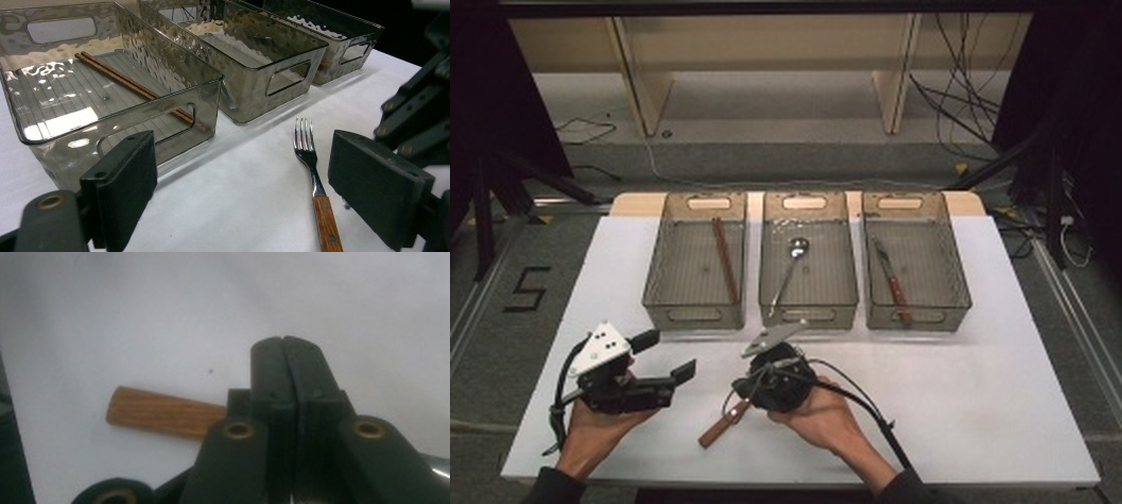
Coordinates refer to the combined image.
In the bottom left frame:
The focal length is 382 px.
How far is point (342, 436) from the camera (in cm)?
6.8
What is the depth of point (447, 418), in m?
0.14
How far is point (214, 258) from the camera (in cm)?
19.6
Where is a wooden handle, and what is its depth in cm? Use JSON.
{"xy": [156, 413], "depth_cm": 15.5}
